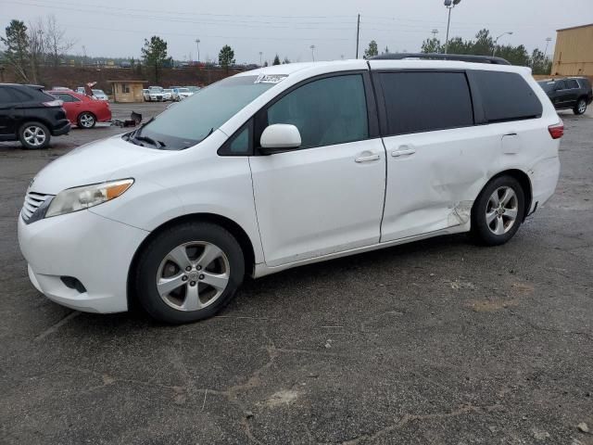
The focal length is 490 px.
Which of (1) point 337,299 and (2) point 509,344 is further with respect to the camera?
(1) point 337,299

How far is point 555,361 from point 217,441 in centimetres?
204

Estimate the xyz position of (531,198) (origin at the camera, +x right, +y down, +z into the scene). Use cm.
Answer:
(236, -24, 493)

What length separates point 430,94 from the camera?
4.32 metres

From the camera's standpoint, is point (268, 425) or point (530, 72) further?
point (530, 72)

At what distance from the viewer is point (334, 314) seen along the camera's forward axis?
352 centimetres

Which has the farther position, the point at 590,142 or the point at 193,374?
the point at 590,142

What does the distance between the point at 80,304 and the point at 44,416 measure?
0.76 m

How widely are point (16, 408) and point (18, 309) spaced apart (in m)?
1.26

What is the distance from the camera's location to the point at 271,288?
3.99 metres

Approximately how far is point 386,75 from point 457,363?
237cm

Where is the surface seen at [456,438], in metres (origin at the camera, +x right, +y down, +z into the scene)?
(0.75, 1.02, 2.31)

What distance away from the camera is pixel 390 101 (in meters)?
4.03

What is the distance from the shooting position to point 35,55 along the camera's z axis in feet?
161

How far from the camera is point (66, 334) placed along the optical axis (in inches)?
128

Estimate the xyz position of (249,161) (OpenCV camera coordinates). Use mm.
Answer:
(-324, -420, 3395)

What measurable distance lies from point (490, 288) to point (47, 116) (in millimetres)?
11844

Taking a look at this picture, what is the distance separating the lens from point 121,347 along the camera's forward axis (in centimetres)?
310

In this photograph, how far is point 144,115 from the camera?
26.8 meters

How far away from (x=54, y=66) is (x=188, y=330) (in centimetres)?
6786

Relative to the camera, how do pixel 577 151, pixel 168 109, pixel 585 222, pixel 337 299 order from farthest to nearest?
pixel 577 151 > pixel 585 222 > pixel 168 109 > pixel 337 299

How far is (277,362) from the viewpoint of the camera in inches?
115

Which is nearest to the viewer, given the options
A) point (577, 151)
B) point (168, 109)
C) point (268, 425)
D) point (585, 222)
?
point (268, 425)
